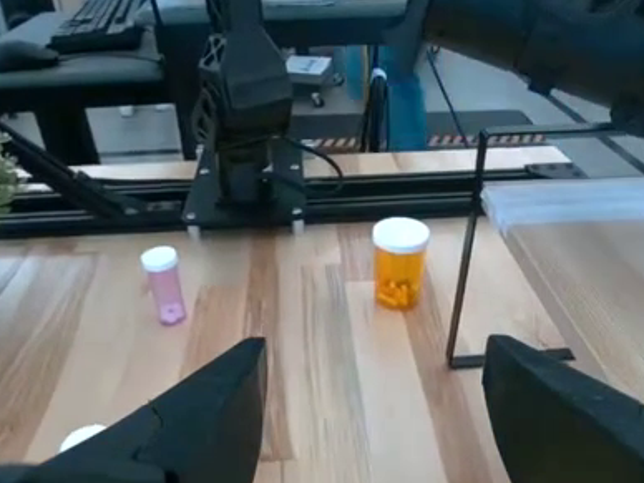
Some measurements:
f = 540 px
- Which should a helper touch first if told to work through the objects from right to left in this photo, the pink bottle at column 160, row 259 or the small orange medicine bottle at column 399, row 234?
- the small orange medicine bottle
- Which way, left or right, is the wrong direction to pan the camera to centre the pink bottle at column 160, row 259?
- right
